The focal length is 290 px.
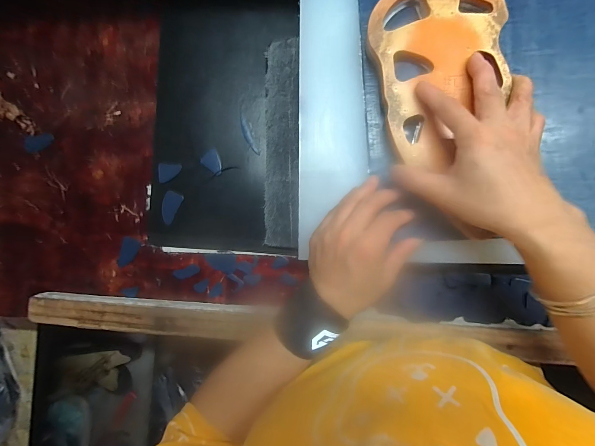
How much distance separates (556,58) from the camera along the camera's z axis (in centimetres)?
27.6

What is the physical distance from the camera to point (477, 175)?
0.216 meters

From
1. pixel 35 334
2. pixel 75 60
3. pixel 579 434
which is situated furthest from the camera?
pixel 35 334

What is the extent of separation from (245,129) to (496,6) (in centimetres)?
26.7

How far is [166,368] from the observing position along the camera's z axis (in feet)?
3.723

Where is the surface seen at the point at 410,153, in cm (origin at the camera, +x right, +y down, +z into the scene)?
(10.1, -6.2, 26.3)

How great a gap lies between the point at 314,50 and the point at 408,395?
0.317 metres

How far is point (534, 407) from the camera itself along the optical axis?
176mm

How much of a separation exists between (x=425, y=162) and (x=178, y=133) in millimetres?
281

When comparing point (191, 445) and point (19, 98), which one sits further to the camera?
point (19, 98)

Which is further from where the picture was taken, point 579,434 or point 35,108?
point 35,108

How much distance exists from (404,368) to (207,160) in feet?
0.968

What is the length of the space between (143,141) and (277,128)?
17.4 centimetres

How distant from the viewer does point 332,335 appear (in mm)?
262

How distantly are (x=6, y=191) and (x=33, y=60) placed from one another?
0.178 metres

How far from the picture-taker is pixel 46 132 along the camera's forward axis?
38.4cm

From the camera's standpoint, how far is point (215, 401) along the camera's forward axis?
0.282 meters

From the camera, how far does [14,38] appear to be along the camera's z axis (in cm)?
39.1

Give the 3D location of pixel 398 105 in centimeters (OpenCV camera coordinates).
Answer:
(9.1, -10.6, 26.7)

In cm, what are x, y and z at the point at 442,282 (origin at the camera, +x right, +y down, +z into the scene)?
(16.5, 6.8, 33.5)

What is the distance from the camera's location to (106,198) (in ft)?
1.229

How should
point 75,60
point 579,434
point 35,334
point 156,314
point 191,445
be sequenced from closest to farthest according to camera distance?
1. point 579,434
2. point 191,445
3. point 156,314
4. point 75,60
5. point 35,334

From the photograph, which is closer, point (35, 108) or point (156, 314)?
point (156, 314)
